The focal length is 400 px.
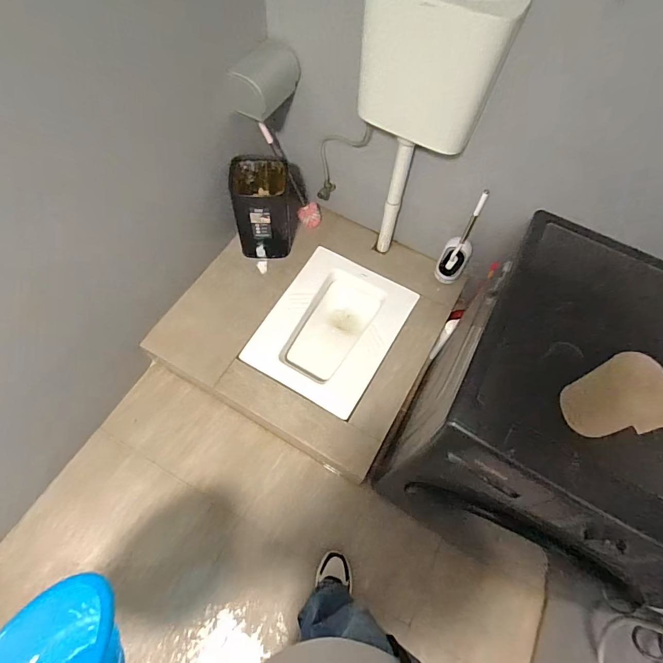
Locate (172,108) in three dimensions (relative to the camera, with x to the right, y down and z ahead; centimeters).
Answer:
(-47.1, -66.2, 119.6)

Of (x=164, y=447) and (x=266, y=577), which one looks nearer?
(x=266, y=577)

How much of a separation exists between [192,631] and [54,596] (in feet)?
2.051

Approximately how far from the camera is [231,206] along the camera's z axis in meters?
1.506

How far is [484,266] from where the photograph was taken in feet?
5.030

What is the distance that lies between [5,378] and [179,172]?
809 millimetres

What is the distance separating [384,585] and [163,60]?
1.649m

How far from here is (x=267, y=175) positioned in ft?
4.916

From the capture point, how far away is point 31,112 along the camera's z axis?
0.963 m

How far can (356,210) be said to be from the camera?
170.6 cm

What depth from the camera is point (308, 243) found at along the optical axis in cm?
175.5

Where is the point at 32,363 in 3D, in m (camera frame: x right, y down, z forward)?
(-0.894, 0.095, 1.204)

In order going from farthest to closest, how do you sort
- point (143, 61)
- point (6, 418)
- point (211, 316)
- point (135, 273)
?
point (211, 316), point (135, 273), point (6, 418), point (143, 61)

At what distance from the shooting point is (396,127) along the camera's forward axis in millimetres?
1204

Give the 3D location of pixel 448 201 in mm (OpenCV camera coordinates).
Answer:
(415, -463, 1429)

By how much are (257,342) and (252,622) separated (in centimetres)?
88.0

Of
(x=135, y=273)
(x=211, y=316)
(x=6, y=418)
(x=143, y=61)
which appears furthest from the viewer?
(x=211, y=316)

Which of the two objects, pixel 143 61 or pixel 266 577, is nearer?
pixel 143 61

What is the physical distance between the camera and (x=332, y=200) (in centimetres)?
172.1

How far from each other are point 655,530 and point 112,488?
1.449 meters

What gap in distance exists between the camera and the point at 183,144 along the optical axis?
1291 mm

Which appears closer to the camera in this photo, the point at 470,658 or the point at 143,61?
the point at 143,61

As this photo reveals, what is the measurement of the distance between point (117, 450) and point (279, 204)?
3.503 ft
